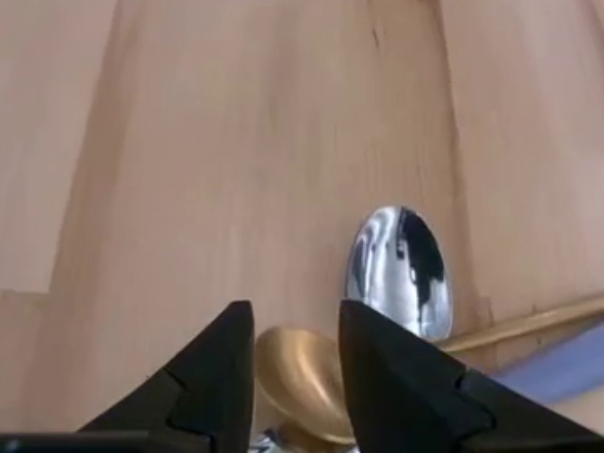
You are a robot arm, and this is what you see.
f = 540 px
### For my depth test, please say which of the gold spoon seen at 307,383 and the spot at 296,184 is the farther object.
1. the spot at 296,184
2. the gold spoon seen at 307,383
1. the spot at 296,184

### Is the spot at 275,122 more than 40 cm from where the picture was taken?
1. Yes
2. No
2. No

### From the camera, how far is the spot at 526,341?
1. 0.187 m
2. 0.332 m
1. 0.187 m

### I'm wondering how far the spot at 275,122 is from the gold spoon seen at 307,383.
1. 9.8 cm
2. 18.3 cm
1. 9.8 cm

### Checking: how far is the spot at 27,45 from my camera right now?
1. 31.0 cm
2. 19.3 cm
2. 19.3 cm

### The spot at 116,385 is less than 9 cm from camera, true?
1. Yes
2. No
2. No

